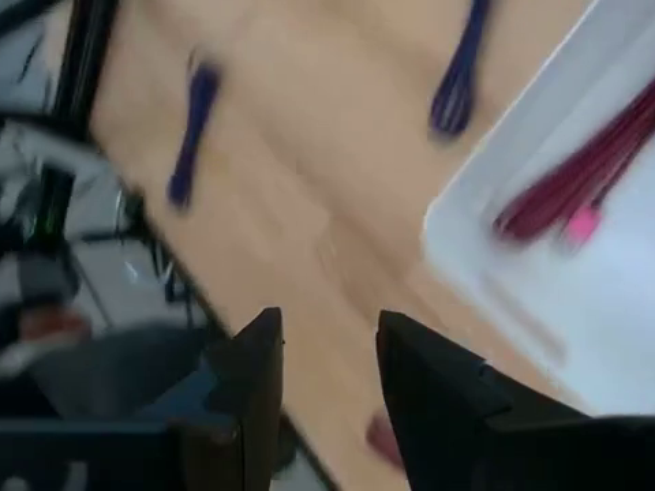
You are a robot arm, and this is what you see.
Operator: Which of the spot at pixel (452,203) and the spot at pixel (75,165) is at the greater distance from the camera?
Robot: spot at pixel (75,165)
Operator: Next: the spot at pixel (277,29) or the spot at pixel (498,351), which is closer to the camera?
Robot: spot at pixel (498,351)
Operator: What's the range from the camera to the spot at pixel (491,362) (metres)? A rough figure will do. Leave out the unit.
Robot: 0.32
